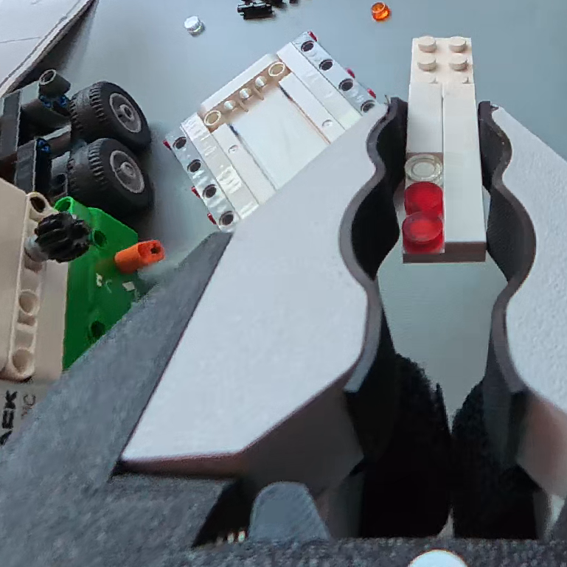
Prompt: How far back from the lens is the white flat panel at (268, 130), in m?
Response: 0.238 metres

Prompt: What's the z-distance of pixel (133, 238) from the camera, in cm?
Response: 22.8 centimetres

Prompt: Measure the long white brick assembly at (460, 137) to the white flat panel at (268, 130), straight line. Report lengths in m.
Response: 0.128 metres

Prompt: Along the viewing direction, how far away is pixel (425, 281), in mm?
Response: 183 millimetres

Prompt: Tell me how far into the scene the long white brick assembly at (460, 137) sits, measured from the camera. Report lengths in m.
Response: 0.120 metres

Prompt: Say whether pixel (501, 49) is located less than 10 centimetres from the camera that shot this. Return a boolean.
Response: False

